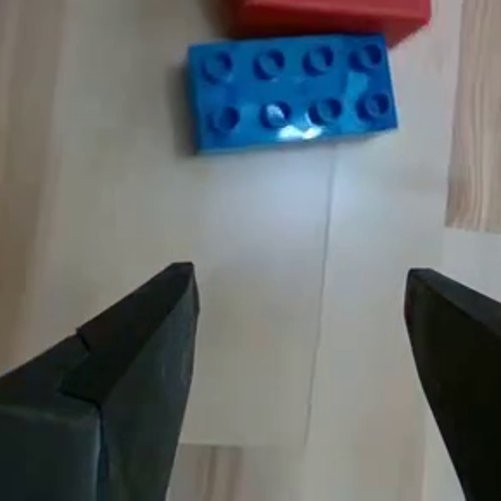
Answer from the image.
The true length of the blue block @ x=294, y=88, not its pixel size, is 64 mm.
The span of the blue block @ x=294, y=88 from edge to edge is 32 mm.
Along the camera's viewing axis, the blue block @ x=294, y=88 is 175 mm out.
